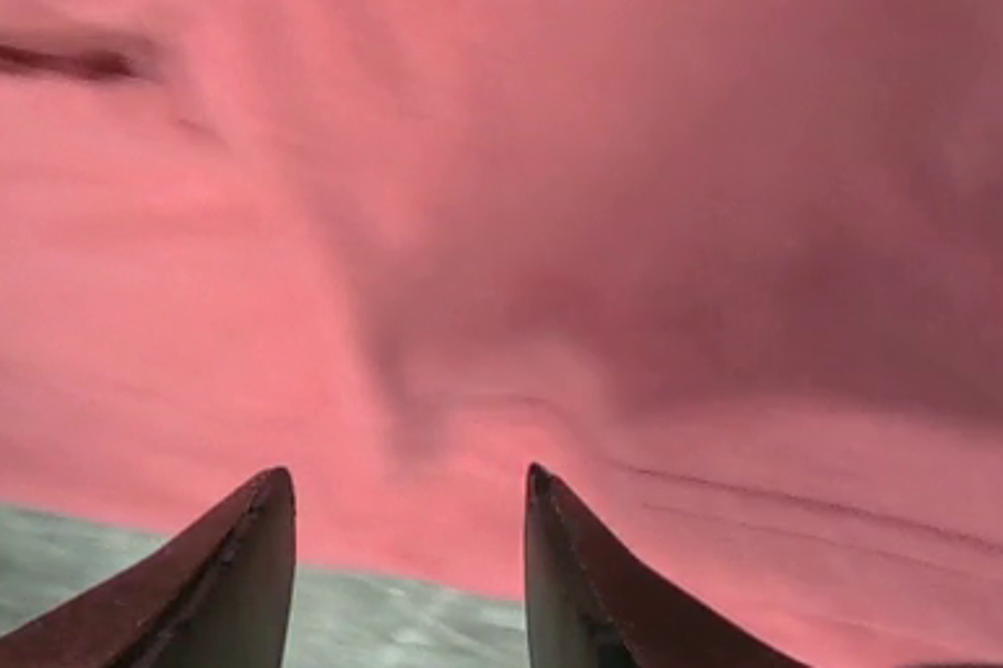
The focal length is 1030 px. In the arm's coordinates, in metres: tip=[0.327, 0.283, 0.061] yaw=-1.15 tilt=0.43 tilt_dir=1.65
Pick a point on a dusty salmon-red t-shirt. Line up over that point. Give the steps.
Dusty salmon-red t-shirt: at (728, 136)
Spot straight below the gripper: (499, 339)
Error right in the picture ≈ 0.030 m
Error up in the picture ≈ 0.043 m
Picture right, in the arm's axes = (cos(yaw), sin(yaw)) = (cos(-1.15), sin(-1.15)) = (0.408, -0.913)
Picture up, in the arm's axes = (-sin(yaw), cos(yaw)) = (0.913, 0.408)
Move = error right × picture right + error up × picture up = 0.030 × (0.408, -0.913) + 0.043 × (0.913, 0.408) = (0.051, -0.010) m
New position = tip + move = (0.327, 0.283) + (0.051, -0.010) = (0.378, 0.273) m
Distance to move = √(0.051² + (-0.010)²) = 0.052 m
Lined up already (within 0.02 m)? 0.052 ≥ 0.02, so no
